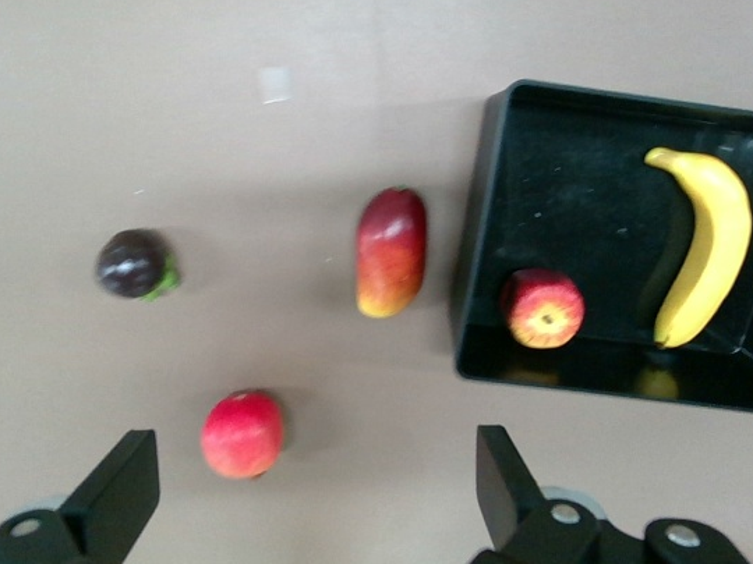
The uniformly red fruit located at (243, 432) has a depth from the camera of 0.504 meters.
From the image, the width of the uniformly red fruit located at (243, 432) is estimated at 0.077 meters.
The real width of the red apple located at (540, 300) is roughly 0.069 meters.
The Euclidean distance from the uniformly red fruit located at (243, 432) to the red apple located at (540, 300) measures 0.297 meters.
